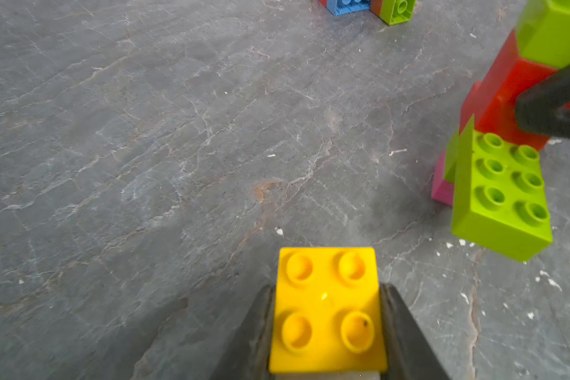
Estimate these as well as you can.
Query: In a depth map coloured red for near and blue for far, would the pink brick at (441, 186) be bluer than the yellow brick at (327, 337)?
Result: yes
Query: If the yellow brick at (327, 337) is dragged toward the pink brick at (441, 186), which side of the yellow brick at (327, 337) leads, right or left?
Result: right
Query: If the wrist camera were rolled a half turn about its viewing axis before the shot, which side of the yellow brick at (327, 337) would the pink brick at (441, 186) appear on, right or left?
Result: left
